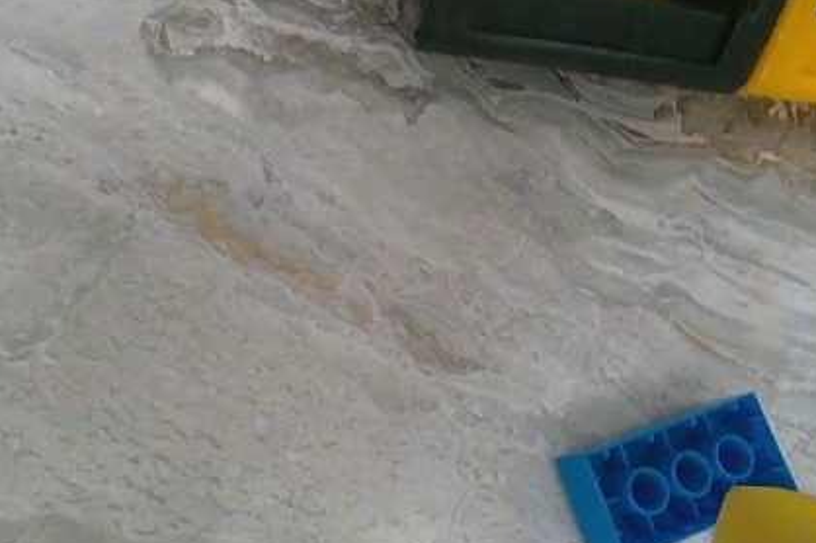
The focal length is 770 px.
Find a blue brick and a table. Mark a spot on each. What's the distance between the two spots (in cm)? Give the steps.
Blue brick: pixel (672, 473), depth ~ 22.6 cm
Table: pixel (77, 262), depth ~ 23.7 cm
Difference in the image plane ~ 19.0 cm
Depth difference = 23.7 - 22.6 = 1.1 cm
Total distance = sqrt(difference in the image plane**2 + depth difference**2) = sqrt(19.0**2 + 1.1**2) = 19.0 cm
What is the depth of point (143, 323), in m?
0.235
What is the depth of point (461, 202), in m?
0.268
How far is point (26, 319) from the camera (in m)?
0.229
